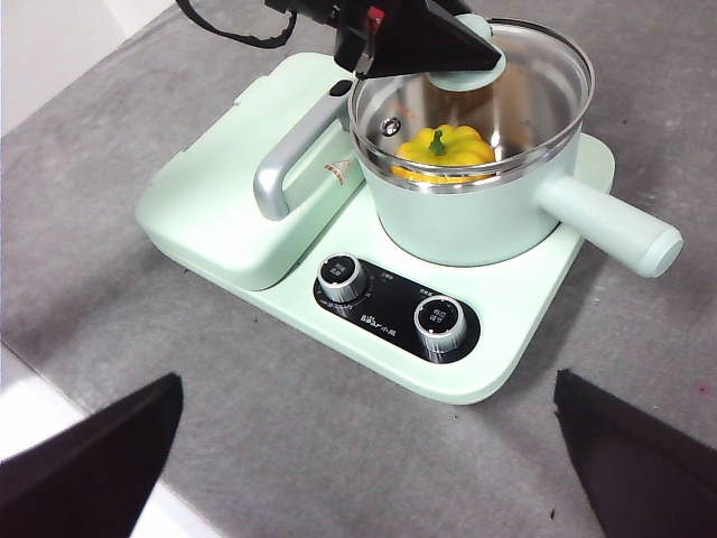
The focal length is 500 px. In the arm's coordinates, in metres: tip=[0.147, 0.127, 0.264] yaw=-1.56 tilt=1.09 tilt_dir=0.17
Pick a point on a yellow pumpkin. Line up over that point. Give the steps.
Yellow pumpkin: at (446, 149)
Where the gripper would land: below the picture
Gap right in the picture ≈ 0.022 m
Gap up in the picture ≈ 0.251 m
Picture right, in the arm's axes = (cos(yaw), sin(yaw)) = (cos(-1.56), sin(-1.56)) = (0.011, -1.000)
Picture up, in the arm's axes = (-sin(yaw), cos(yaw)) = (1.000, 0.011)
Move = gap right × picture right + gap up × picture up = 0.022 × (0.011, -1.000) + 0.251 × (1.000, 0.011) = (0.251, -0.019) m
Goal = tip + move = (0.147, 0.127) + (0.251, -0.019) = (0.398, 0.108) m
Length of the move = √(0.251² + (-0.019)²) = 0.252 m
Lined up already (within 0.02 m)? 0.252 ≥ 0.02, so no
